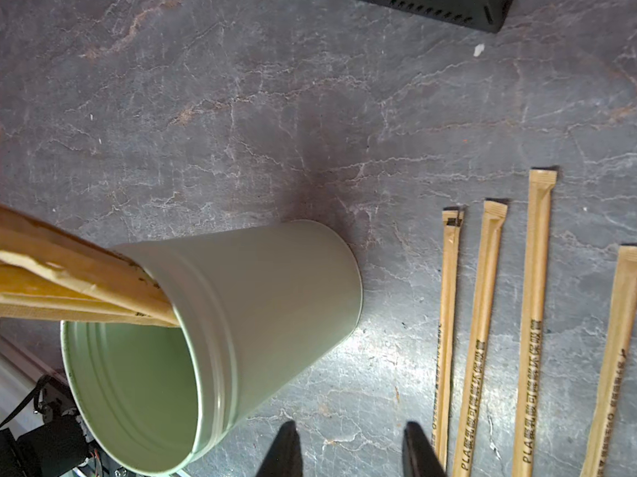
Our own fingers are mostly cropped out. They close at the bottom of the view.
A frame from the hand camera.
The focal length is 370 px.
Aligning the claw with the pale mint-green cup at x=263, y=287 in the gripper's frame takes 0.050 metres left and 0.024 metres down.
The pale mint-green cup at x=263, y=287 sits 0.117 metres from the gripper's fingertips.
